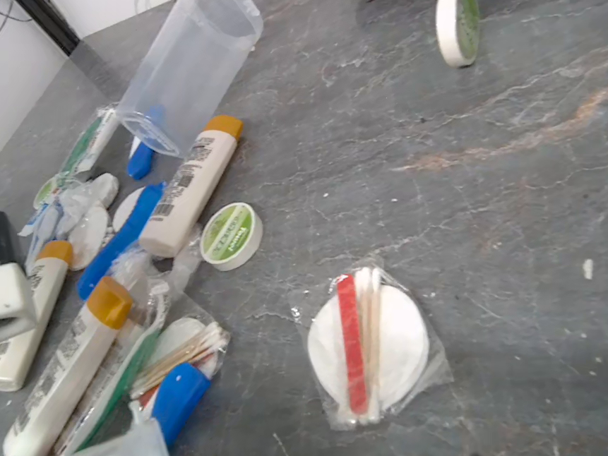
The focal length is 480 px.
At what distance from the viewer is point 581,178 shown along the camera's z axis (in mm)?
239

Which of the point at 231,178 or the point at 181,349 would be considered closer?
the point at 181,349

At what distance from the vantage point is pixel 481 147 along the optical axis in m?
0.274

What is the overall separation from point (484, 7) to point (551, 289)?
203 millimetres

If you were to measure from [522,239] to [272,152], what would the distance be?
7.33 inches

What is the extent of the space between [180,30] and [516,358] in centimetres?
34.1

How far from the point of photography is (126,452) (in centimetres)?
16.0

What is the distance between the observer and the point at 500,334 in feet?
0.712

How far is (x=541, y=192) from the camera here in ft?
0.799

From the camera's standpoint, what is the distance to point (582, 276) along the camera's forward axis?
0.706 feet

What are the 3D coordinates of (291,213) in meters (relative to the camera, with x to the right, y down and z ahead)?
(-0.010, -0.010, 0.315)

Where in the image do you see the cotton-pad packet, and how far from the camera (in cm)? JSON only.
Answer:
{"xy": [368, 346], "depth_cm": 23.2}

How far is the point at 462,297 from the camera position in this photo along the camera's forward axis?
0.233 m

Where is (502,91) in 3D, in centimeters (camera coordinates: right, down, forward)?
(11.2, -7.4, 28.9)

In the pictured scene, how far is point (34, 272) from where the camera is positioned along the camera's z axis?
38.0 cm

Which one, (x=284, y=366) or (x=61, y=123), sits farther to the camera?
(x=61, y=123)

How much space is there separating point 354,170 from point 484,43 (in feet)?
0.368

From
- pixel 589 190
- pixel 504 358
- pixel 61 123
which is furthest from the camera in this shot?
pixel 61 123
